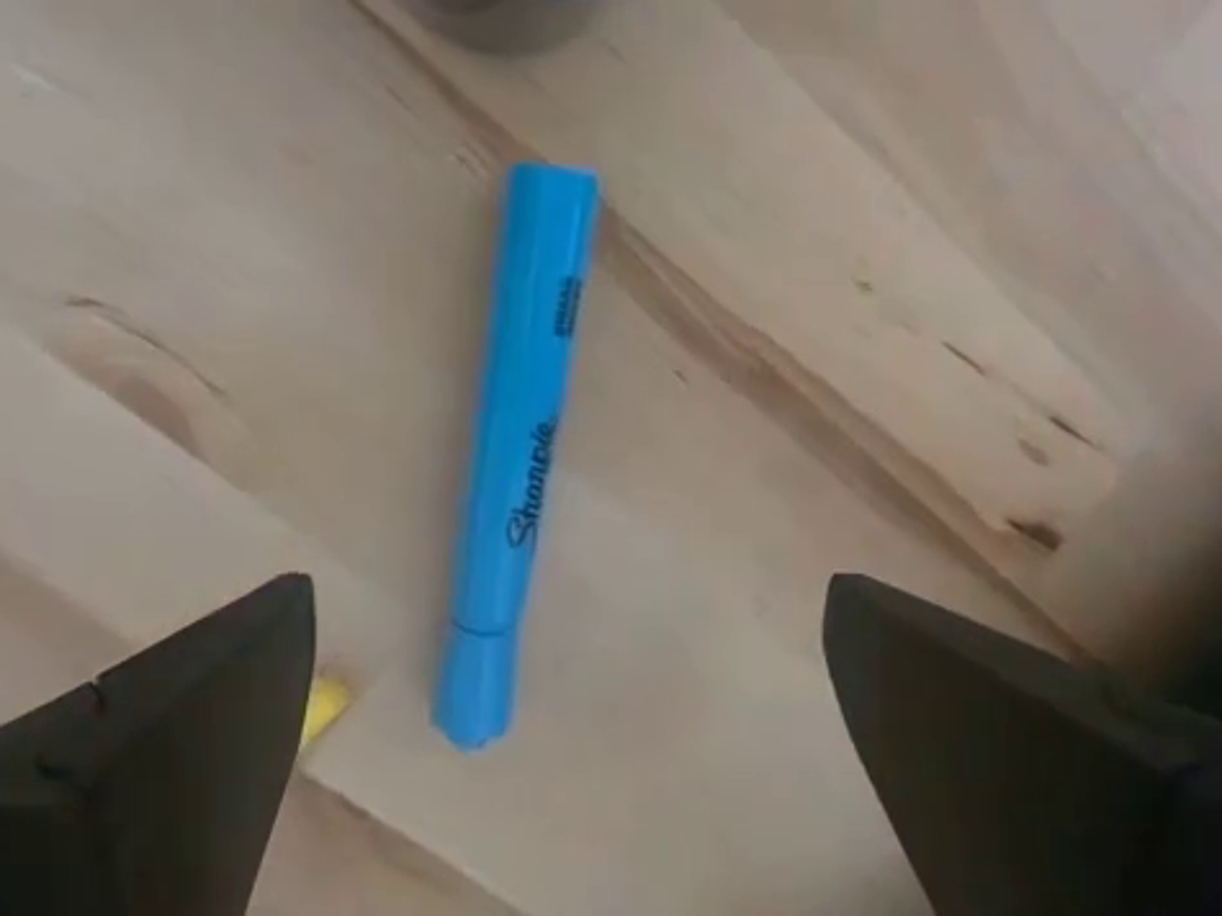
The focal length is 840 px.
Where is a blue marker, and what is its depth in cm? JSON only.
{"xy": [551, 201], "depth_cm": 15.4}
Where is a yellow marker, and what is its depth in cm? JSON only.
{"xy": [330, 693], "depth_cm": 18.6}
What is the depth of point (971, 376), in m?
0.19
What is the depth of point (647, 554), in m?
0.19
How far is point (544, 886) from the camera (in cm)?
20.6
